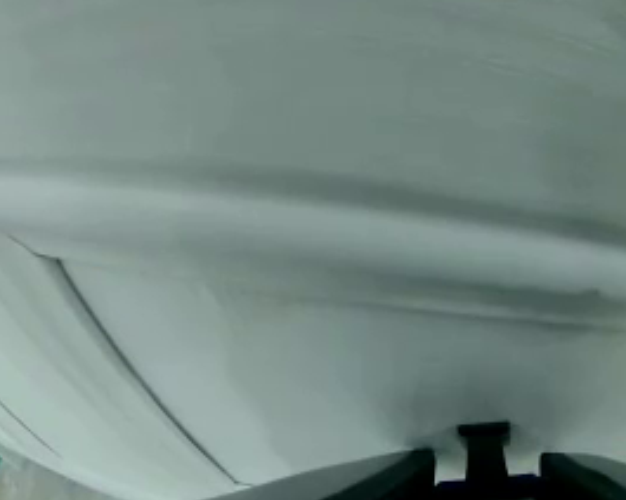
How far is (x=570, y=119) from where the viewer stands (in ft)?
0.123

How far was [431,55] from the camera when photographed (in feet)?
0.131

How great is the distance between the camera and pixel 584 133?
0.038m

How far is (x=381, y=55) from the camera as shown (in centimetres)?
4.2

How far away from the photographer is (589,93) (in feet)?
0.113

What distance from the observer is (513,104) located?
0.040 meters

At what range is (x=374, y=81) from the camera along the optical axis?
4.4 centimetres

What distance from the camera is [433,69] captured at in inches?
1.61
